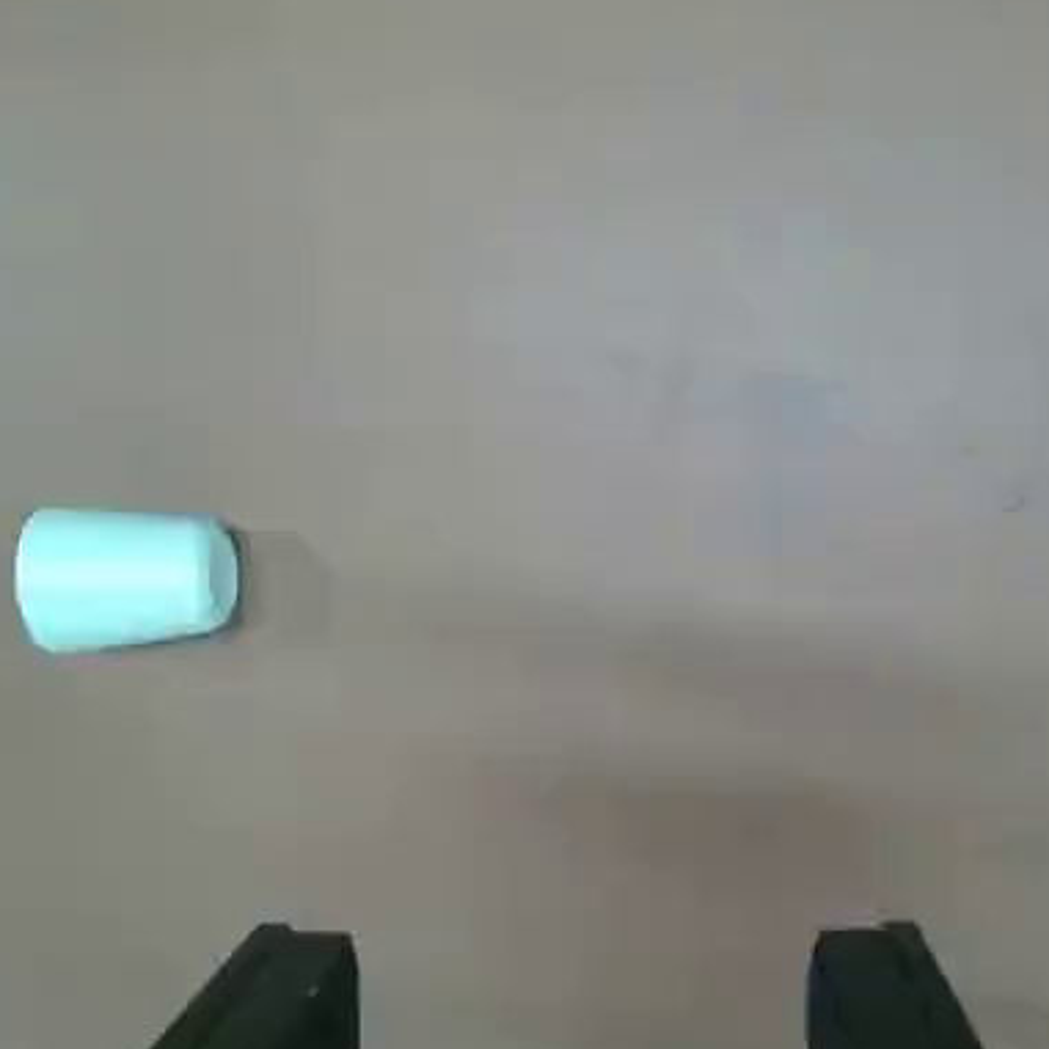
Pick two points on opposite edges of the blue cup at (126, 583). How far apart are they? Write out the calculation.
Physical size: about 6.6 cm
Edge pixels: (126, 513), (126, 645)
Size in the image = 645 - 513 = 132 px
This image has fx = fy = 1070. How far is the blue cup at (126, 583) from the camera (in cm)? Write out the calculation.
Distance from the camera = focal length * physical size / size in the image = 1070 * 6.6 / 132 = 53.5 cm
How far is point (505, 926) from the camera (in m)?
0.586
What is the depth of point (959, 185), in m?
0.519
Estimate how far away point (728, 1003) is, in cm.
58.3
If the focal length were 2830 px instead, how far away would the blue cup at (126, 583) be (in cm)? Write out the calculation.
Distance from the camera = focal length * physical size / size in the image = 2830 * 6.6 / 132 = 141.5 cm
